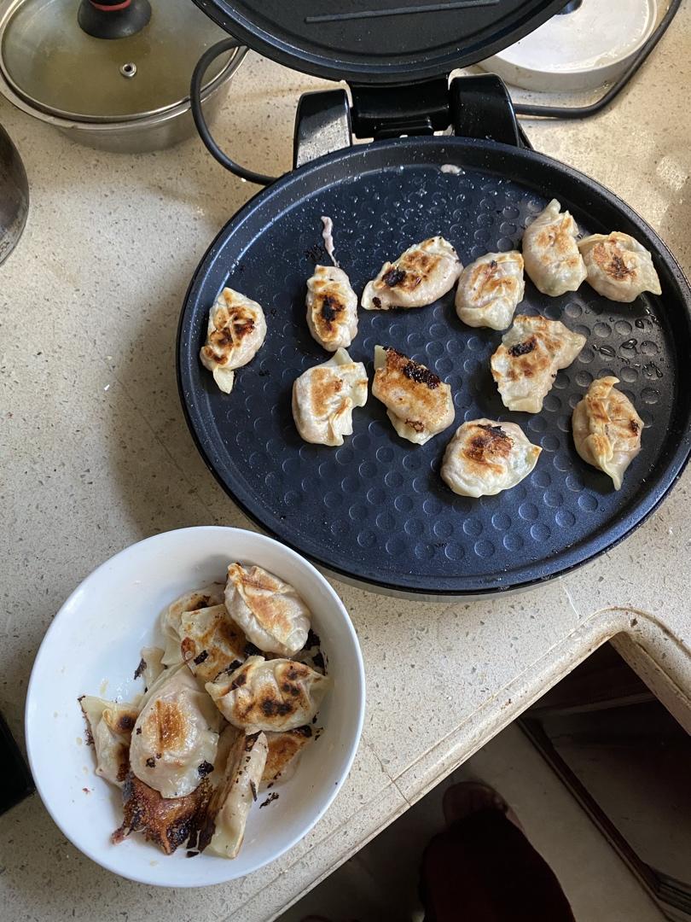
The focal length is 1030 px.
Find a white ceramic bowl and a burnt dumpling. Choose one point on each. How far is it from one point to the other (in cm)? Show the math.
White ceramic bowl: at (108, 672), depth ≈ 53.6 cm
Burnt dumpling: at (269, 694), depth ≈ 50.9 cm
Offset in the image plane ≈ 8.5 cm
Depth offset = 53.6 − 50.9 = 2.7 cm
Distance = √(offset in the image plane² + depth offset²) = √(8.5² + 2.7²) = 8.9 cm
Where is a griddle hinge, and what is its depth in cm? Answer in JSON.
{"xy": [437, 108], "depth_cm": 64.4}
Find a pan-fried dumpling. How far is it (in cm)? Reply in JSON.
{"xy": [175, 736], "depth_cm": 50.4}
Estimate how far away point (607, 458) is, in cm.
57.6
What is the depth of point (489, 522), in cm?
57.9
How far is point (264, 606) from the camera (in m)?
0.516
